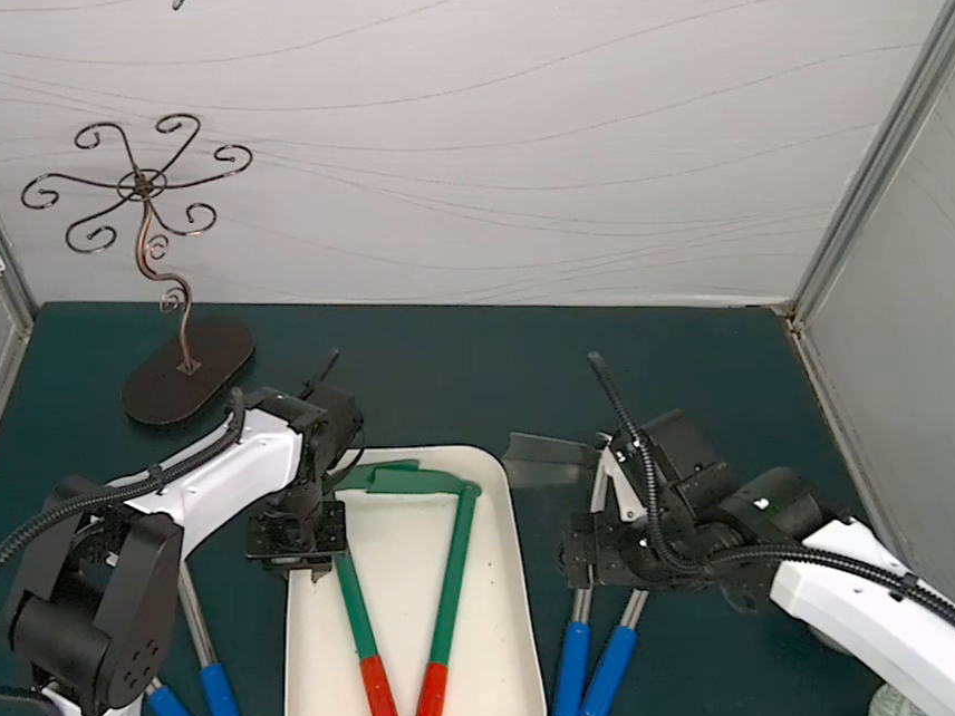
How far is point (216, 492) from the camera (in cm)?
58.7
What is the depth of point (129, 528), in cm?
54.1
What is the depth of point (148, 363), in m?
1.155
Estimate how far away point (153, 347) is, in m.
1.166
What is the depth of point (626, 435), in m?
0.625
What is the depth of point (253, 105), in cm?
100.2
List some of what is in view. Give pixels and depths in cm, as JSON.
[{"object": "bronze scroll jewelry stand", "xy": [143, 196], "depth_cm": 92.8}]
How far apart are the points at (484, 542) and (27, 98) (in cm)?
77.3
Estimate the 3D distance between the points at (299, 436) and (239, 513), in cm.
8.7
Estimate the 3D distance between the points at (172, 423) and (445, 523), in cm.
39.1
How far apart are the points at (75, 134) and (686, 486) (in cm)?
79.6
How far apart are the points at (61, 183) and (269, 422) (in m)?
0.452
